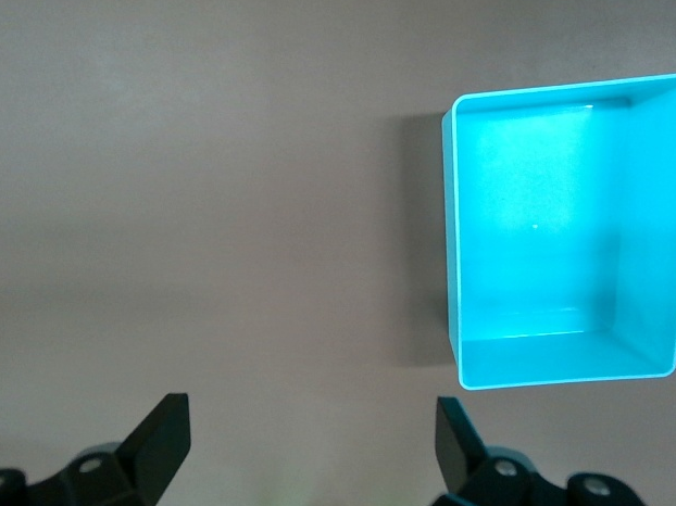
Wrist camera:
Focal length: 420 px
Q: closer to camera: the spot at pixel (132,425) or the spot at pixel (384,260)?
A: The spot at pixel (384,260).
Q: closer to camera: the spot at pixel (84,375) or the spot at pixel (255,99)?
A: The spot at pixel (255,99).
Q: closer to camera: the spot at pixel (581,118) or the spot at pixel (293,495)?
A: The spot at pixel (581,118).
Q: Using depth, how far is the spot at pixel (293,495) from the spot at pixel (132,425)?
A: 10.6 inches.
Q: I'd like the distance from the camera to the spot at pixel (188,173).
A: 20.8 inches.
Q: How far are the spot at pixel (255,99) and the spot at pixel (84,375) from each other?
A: 18.3 inches.
